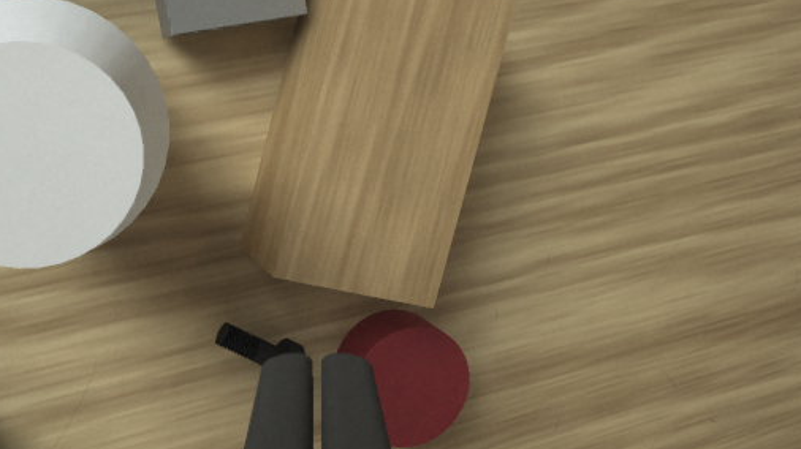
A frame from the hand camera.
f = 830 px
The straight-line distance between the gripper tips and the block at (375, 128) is 13.1 cm.
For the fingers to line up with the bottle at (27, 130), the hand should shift 3.8 cm left.
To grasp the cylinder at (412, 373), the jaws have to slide right.
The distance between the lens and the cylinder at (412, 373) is 27.0 cm.
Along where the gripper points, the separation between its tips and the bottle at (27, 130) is 1.9 cm.
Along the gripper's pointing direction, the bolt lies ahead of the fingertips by 11.9 cm.
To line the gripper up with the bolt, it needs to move 1.9 cm left.
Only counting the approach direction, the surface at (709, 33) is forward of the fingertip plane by 21.7 cm.
